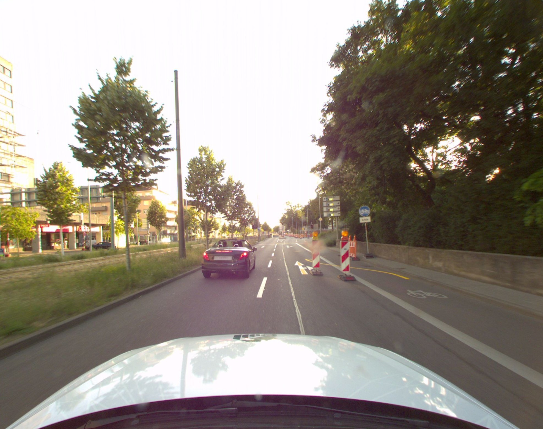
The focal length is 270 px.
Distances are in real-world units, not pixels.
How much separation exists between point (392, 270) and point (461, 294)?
4.32 m

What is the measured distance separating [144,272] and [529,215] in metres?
10.4

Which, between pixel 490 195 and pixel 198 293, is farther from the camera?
pixel 490 195

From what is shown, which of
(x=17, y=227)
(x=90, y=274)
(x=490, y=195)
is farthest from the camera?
(x=17, y=227)

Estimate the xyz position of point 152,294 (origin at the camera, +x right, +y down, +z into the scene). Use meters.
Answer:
(-3.08, 2.04, 6.51)

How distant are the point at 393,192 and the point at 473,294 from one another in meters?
13.0

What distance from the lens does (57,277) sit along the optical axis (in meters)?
8.06

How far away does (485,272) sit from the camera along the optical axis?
24.6 ft

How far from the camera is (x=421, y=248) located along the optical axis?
10772mm

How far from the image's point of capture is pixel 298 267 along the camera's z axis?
39.9ft

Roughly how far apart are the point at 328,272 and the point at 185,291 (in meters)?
5.44

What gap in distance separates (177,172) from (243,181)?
15.8 m

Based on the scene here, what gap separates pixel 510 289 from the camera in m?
6.60

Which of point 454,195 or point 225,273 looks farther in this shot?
point 454,195

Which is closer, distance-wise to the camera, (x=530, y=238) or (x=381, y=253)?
(x=530, y=238)

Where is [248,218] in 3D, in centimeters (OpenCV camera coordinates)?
(-353, 57, 3789)

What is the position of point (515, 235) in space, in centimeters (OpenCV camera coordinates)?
(716, 64, 849)

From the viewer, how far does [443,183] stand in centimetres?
1722

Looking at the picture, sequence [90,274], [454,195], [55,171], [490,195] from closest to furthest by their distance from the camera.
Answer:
[90,274] < [490,195] < [454,195] < [55,171]

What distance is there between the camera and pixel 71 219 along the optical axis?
18.6 m

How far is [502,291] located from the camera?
6.50m

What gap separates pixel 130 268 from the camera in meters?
8.54

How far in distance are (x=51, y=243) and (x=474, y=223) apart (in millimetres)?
68323
